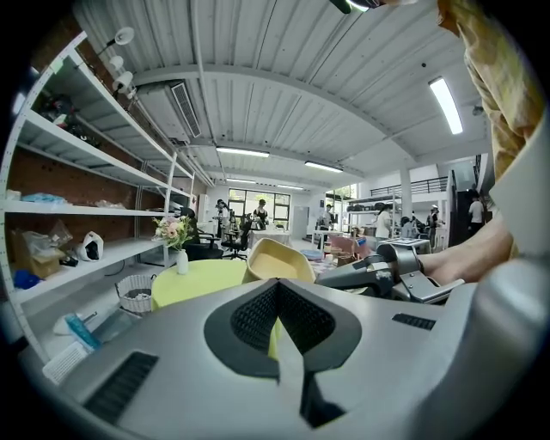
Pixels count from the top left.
Prompt: For pixel x=274, y=235 and the container at x=277, y=260, how much farther from the camera is the first? Use m. Round it. (Use "N/A" if it's out of view.)
Response: 1.9 metres

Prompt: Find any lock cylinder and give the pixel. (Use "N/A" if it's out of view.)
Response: N/A

Prompt: Depth to the worktop at x=202, y=279, please. Use m. Round it. (Use "N/A" if it's out of view.)
Response: 0.6 metres

Prompt: For pixel x=324, y=140 and pixel x=343, y=131, whose distance to the camera is larger?
Response: pixel x=324, y=140

